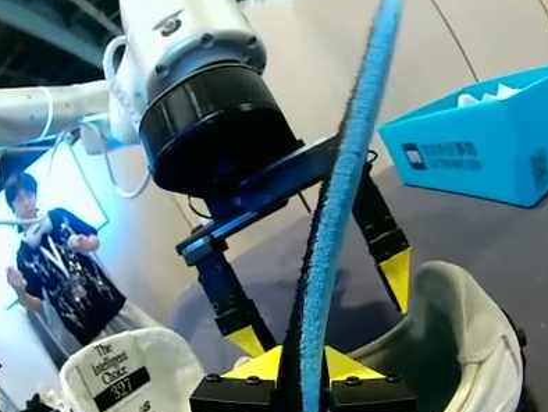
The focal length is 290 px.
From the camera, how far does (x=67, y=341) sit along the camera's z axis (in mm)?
1307

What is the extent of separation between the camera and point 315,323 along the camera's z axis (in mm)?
76

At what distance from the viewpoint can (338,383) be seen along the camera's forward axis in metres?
0.076

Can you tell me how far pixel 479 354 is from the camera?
8.0 cm

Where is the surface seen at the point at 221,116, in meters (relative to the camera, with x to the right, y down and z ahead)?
(-0.020, -0.034, 0.106)

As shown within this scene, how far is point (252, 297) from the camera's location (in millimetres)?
510

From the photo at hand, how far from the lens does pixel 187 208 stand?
1.875 m

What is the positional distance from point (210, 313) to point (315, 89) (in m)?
1.461

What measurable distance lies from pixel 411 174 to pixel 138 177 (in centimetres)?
169.6

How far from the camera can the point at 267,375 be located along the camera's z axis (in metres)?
0.083

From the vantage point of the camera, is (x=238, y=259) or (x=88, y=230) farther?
(x=88, y=230)

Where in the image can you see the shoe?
(461,357)

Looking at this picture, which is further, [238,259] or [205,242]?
[238,259]

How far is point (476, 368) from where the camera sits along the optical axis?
0.077 meters

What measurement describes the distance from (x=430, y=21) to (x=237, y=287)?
2.045 m

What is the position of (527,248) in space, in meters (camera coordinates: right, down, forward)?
(0.258, 0.035, 0.214)

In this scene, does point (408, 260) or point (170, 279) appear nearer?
point (408, 260)

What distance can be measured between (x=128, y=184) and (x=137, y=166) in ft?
0.422
